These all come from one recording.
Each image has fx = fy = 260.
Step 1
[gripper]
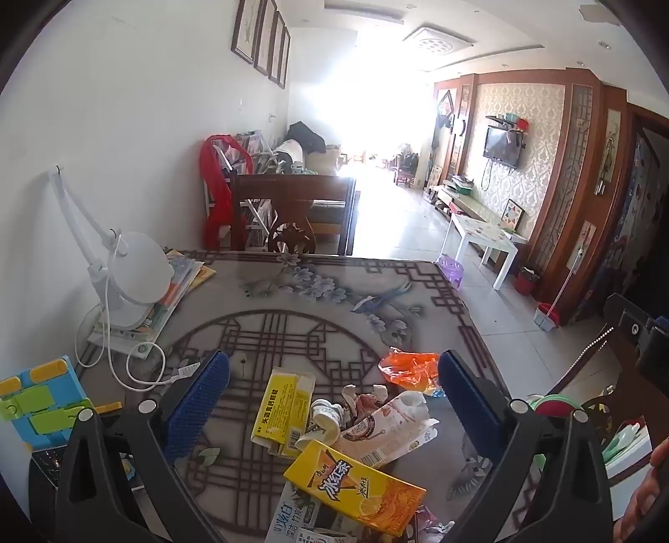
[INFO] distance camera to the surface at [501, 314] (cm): 176.0
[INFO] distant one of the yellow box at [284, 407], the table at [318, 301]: table
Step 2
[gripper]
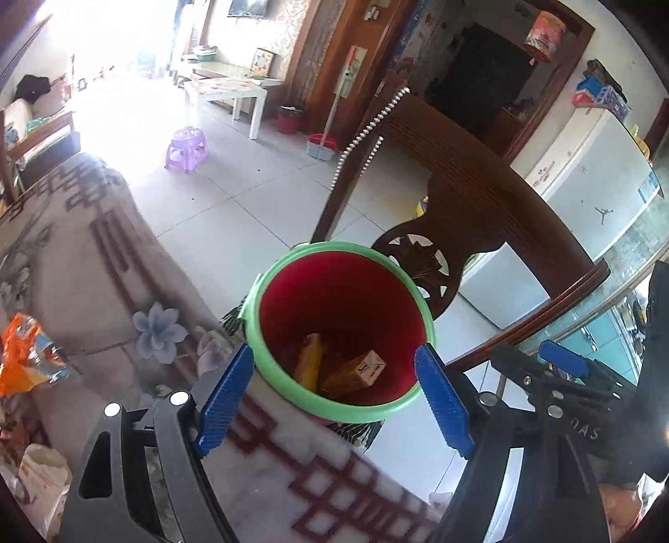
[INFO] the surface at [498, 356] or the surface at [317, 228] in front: surface at [498, 356]
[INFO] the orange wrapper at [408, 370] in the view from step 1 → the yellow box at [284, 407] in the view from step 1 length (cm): 20.2
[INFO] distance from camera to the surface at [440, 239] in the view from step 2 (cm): 35.9
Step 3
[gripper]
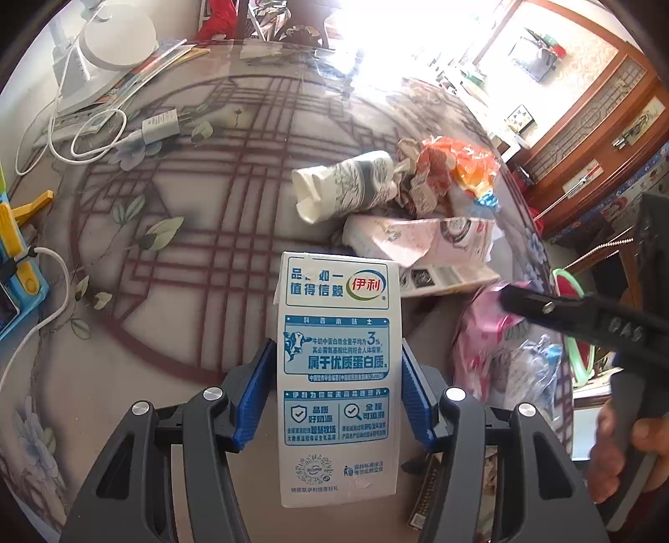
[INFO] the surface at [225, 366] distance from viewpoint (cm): 15.1
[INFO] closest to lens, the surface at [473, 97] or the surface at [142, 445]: surface at [142, 445]
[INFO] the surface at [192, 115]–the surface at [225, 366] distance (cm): 28.6
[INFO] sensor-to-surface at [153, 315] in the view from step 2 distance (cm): 20.8
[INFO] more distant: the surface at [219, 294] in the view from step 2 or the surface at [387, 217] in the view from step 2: surface at [387, 217] in the view from step 2
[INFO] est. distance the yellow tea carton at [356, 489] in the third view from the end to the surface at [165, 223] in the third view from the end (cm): 90.0
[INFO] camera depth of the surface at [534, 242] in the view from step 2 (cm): 26.3
